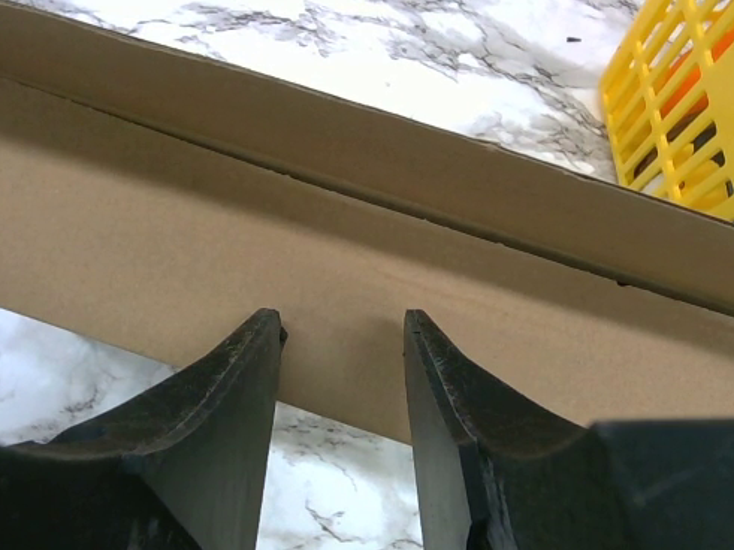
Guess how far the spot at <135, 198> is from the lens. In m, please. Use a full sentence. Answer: The distance between the lens and the spot at <135, 198> is 0.158 m.
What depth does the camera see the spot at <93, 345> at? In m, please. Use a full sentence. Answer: As far as I can tell, the spot at <93, 345> is 0.320 m from the camera.
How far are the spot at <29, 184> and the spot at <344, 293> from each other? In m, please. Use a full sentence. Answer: The estimated distance from the spot at <344, 293> to the spot at <29, 184> is 0.090 m.
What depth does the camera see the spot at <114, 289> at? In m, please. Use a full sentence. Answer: From where the picture was taken, the spot at <114, 289> is about 0.153 m away.
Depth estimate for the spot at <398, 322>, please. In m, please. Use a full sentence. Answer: From the viewpoint of this photo, the spot at <398, 322> is 0.159 m away.
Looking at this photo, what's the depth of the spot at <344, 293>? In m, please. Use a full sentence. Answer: The camera is separated from the spot at <344, 293> by 0.159 m.
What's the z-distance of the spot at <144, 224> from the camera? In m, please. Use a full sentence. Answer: As far as I can tell, the spot at <144, 224> is 0.157 m from the camera.
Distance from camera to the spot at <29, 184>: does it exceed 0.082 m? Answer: yes
